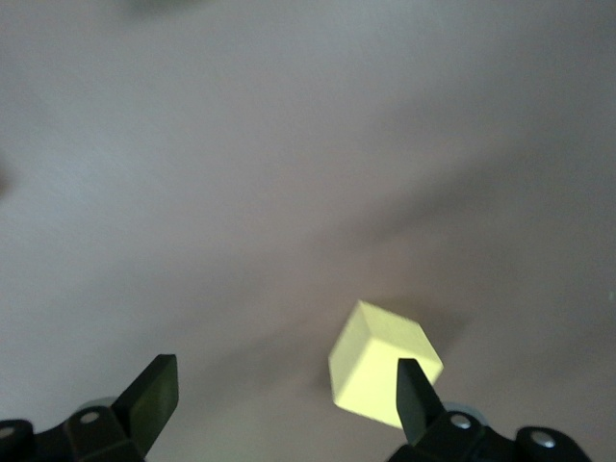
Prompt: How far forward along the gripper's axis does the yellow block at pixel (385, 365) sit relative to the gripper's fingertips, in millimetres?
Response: 96 millimetres

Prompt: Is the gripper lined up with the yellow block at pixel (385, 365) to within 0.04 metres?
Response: no

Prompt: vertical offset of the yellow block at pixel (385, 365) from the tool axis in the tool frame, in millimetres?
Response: 38 millimetres down

